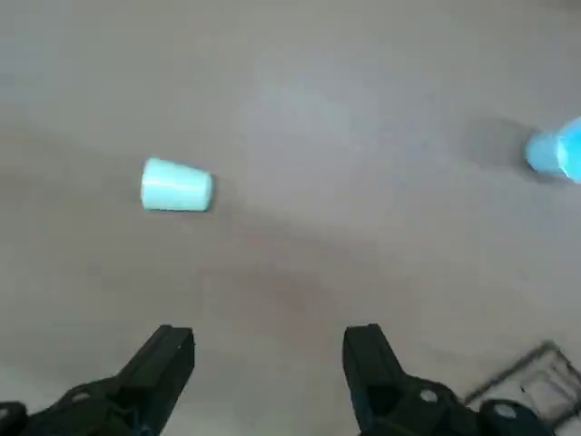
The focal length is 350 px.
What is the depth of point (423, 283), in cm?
55.7
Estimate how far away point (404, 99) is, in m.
0.51
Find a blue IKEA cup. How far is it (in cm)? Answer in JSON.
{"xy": [556, 150], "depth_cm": 44.8}
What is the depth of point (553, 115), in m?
0.51
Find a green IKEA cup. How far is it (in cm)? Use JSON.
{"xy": [176, 184], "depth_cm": 48.2}
